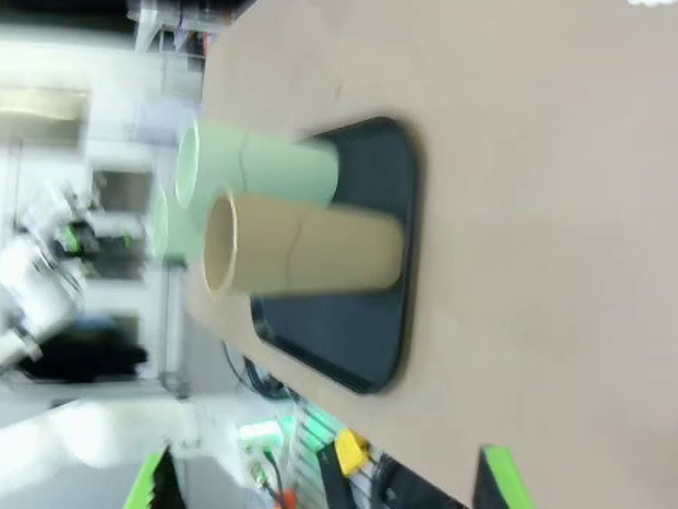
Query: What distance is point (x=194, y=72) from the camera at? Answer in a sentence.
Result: It's about 426.0 cm away.
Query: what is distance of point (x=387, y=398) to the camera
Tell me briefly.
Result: 48.0 cm or so.
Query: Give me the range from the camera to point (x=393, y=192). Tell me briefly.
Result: About 48.0 cm.
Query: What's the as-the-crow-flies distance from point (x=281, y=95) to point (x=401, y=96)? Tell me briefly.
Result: Looks like 28.7 cm.
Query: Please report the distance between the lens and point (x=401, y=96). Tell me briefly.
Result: Maybe 49.3 cm.
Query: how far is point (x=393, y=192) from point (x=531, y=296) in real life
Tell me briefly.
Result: Roughly 17.3 cm in a straight line.
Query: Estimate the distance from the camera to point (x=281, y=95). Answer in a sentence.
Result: Its depth is about 73.3 cm.
